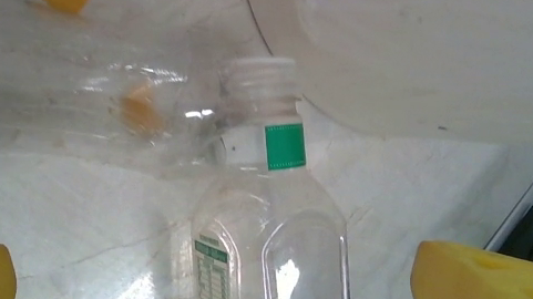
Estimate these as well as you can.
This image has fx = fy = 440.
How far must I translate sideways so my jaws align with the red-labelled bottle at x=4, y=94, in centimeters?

left: 6.7

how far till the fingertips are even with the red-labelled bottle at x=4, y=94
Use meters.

0.060

